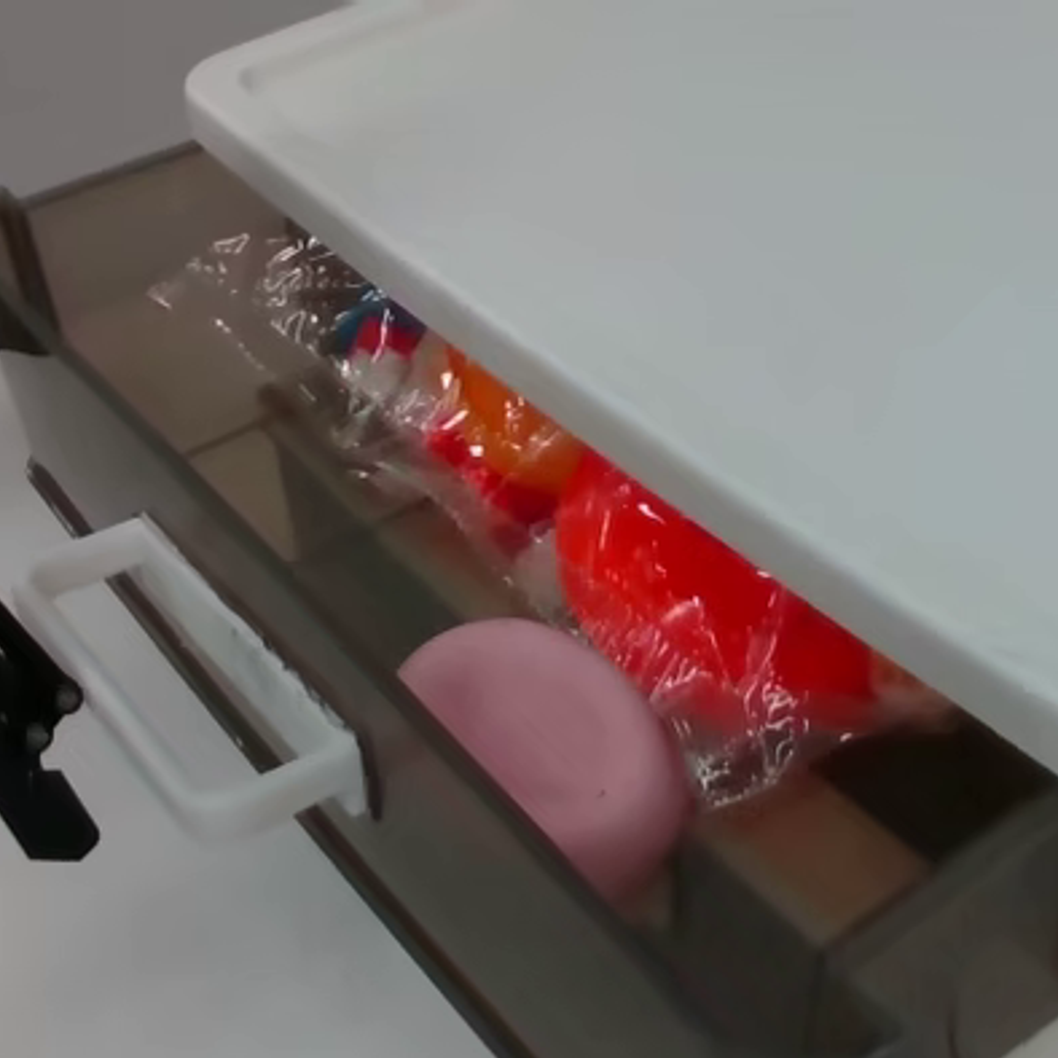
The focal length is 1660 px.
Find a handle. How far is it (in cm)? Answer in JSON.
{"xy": [326, 772], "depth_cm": 33.3}
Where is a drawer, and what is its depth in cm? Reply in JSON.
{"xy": [868, 927], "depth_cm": 26.2}
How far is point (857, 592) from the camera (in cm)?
29.2
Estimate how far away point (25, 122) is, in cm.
87.2
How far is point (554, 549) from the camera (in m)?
0.406
